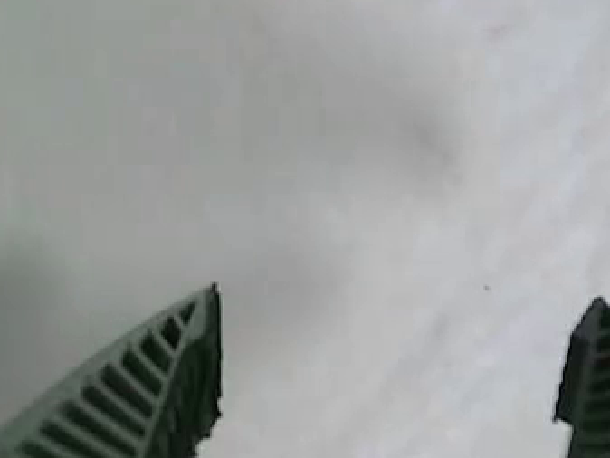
* **pixel (53, 84) distance from pixel (558, 37) (cm):** 9.2
* **estimated depth of pixel (558, 37) (cm):** 14.9
* **pixel (482, 442) depth (from camera) (cm):** 15.9
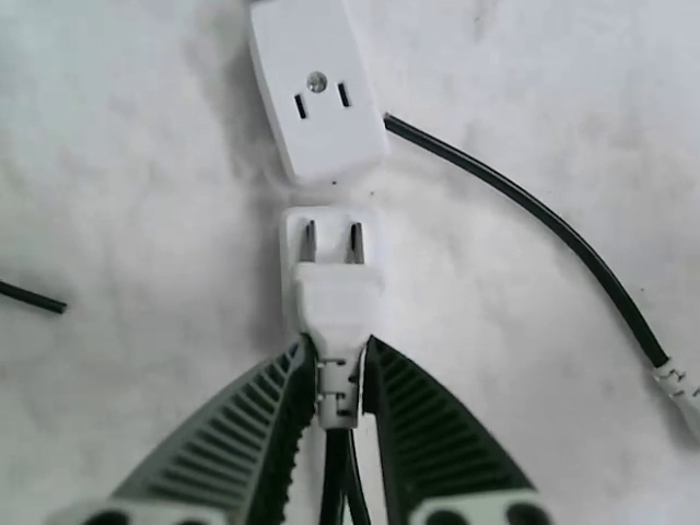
* **pixel (514, 503) distance from pixel (335, 201) (cm):** 10.0
* **estimated depth of pixel (128, 240) (cm):** 14.6
* **pixel (264, 401) depth (from camera) (cm):** 10.2
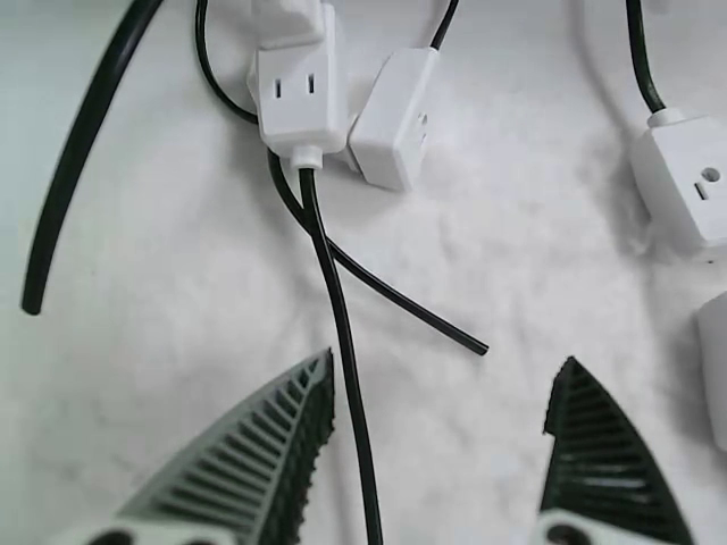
* **pixel (458, 425) distance from pixel (185, 39) (cm):** 18.6
* **estimated depth of pixel (365, 221) (cm):** 19.2
* **pixel (332, 337) depth (from camera) (cm):** 18.0
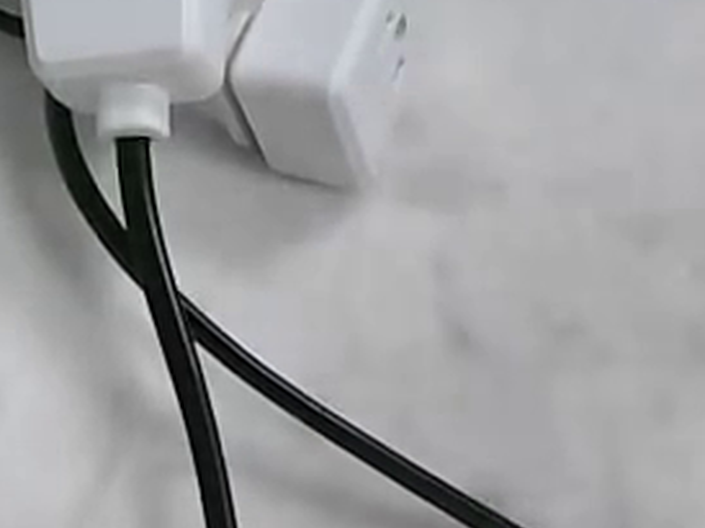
* **pixel (698, 88) distance from pixel (405, 490) (cm):** 8.4
* **estimated depth of pixel (405, 490) (cm):** 17.7
* **pixel (508, 282) depth (from camera) (cm):** 19.4
